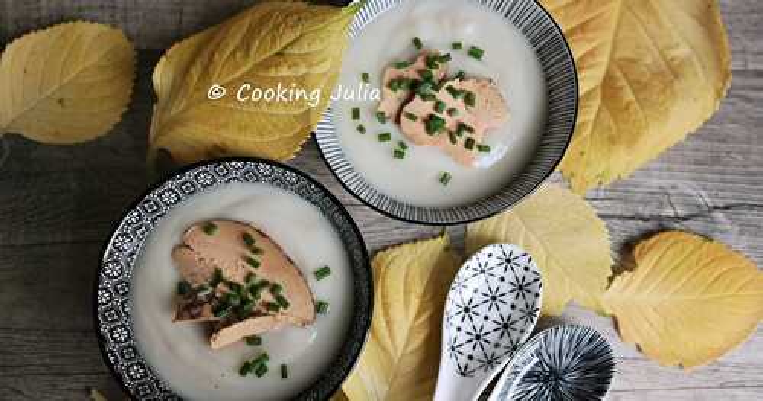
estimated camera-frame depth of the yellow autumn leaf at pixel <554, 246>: 25.3 in
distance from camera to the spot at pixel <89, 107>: 24.8 in
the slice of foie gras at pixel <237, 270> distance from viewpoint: 23.8 in
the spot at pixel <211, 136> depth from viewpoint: 24.4 in
